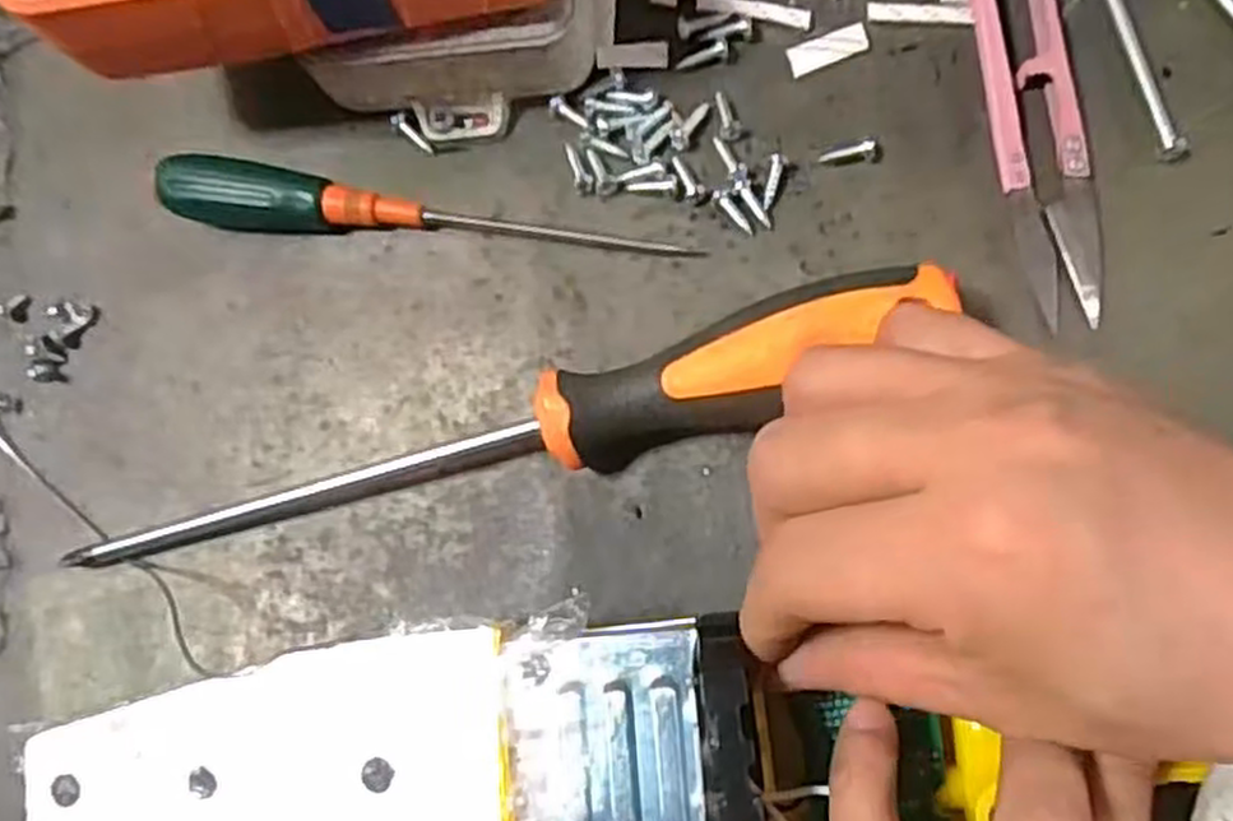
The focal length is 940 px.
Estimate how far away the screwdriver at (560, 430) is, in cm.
24.3
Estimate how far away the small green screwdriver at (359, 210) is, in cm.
25.2
